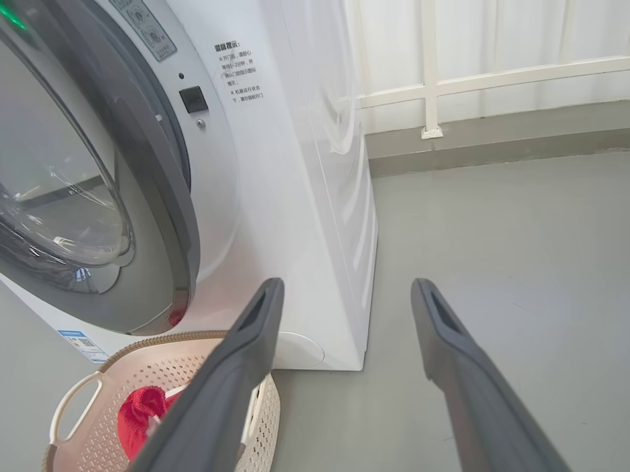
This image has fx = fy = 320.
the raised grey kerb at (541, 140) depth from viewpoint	851 millimeters.
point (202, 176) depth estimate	350 millimeters.
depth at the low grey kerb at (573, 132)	830 millimeters.
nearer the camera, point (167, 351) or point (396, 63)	Point (167, 351).
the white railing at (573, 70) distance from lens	839 millimeters.
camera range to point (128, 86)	207 millimeters.
